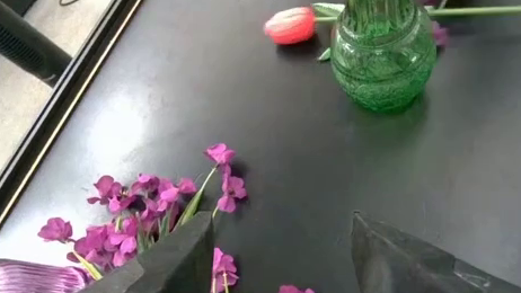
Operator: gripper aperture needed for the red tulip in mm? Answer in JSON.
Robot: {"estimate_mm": 31}
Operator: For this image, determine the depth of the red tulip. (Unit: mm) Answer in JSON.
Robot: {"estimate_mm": 347}
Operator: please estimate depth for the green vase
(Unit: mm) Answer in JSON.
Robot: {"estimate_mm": 242}
